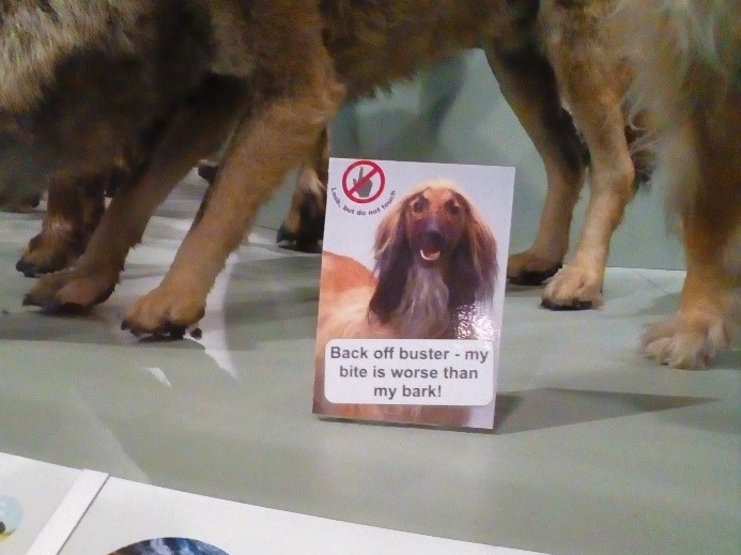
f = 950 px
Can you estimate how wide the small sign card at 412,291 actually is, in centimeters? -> 14.3 centimeters
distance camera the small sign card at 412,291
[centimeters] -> 74.4 centimeters
